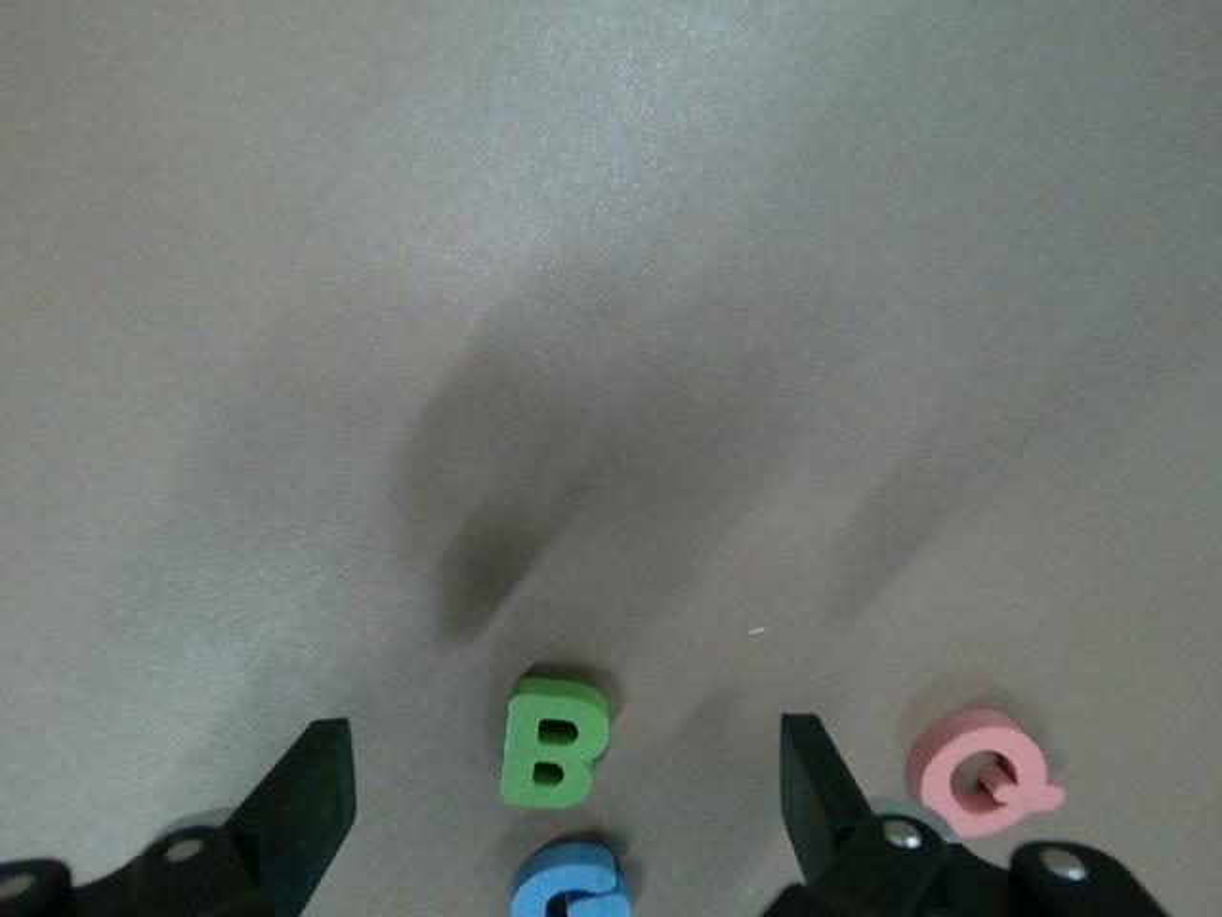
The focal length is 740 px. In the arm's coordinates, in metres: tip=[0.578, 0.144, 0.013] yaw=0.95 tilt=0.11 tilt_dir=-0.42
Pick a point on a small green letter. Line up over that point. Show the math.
Small green letter: pixel (558, 730)
Where the gripper would land: (568, 693)
Offset right in the picture: about -0.003 m
Offset up in the picture: about -0.013 m
Picture right, in the arm's axes = (cos(yaw), sin(yaw)) = (cos(0.95), sin(0.95)) = (0.582, 0.813)
Picture up, in the arm's axes = (-sin(yaw), cos(yaw)) = (-0.813, 0.582)
Move = offset right * picture right + offset up * picture up = -0.003 * (0.582, 0.813) + (-0.013) * (-0.813, 0.582) = (0.009, -0.010) m
Target = tip + move = (0.578, 0.144) + (0.009, -0.010) = (0.587, 0.134) m
Distance to move = sqrt(0.009^2 + (-0.010)^2) = 0.013 m
Already lined up (within 0.02 m)? 0.013 < 0.02, so yes
